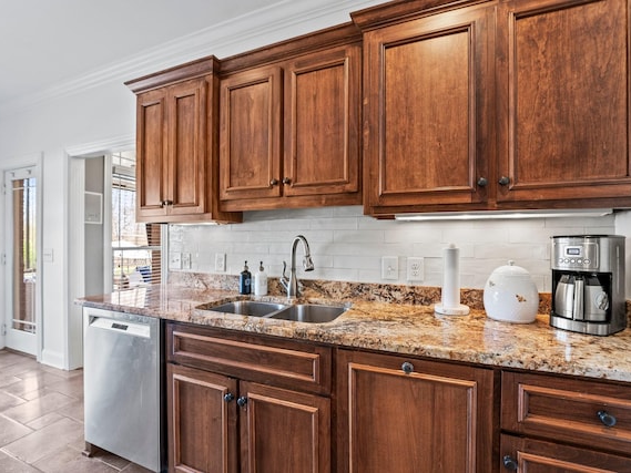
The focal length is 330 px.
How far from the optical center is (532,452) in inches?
39.7

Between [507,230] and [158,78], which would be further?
[158,78]

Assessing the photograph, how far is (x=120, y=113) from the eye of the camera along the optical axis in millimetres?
2937

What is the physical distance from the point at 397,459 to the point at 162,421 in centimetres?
120

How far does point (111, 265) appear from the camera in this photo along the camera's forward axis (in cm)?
358

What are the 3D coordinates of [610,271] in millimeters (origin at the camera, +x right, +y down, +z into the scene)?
(1082, 130, 1179)

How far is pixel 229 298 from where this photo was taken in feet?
6.69

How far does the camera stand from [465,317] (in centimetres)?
151

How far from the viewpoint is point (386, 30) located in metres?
1.53

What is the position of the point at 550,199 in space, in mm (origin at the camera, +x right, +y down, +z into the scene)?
(914, -142, 1257)

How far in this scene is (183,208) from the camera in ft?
6.98

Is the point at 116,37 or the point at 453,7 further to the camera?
the point at 116,37

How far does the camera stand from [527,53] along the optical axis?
1282 millimetres

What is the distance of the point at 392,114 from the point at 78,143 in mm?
3122

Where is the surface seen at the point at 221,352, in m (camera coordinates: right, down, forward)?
(-0.43, 0.54, 1.53)

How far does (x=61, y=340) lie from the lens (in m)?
3.36

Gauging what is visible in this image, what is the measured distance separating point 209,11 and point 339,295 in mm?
2050

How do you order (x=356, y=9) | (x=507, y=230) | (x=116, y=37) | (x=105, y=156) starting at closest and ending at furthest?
1. (x=507, y=230)
2. (x=356, y=9)
3. (x=116, y=37)
4. (x=105, y=156)

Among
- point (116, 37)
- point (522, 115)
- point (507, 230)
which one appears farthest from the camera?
point (116, 37)

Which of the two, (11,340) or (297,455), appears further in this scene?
(11,340)

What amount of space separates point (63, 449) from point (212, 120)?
2.24 meters

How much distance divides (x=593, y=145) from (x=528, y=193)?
264 mm

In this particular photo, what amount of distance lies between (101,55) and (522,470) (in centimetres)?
374
